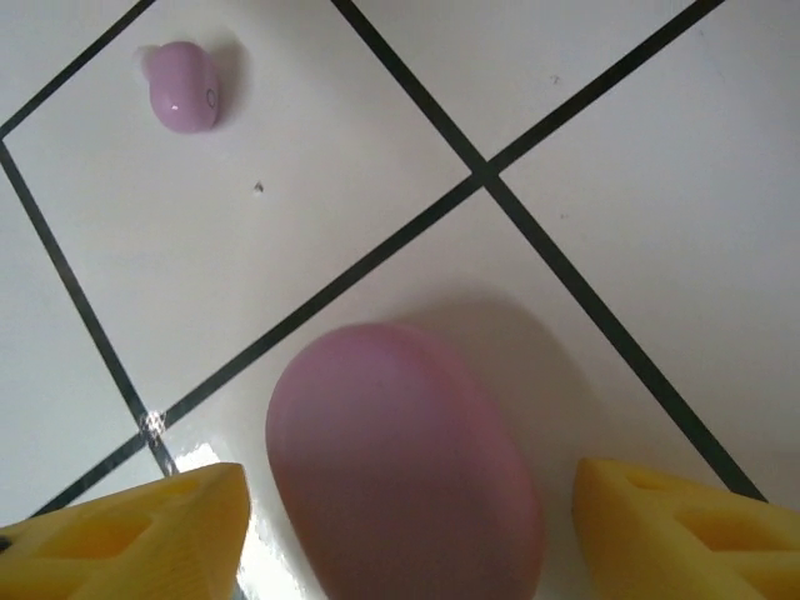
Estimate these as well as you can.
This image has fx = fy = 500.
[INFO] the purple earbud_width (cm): 1.7
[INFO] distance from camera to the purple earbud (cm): 11.9
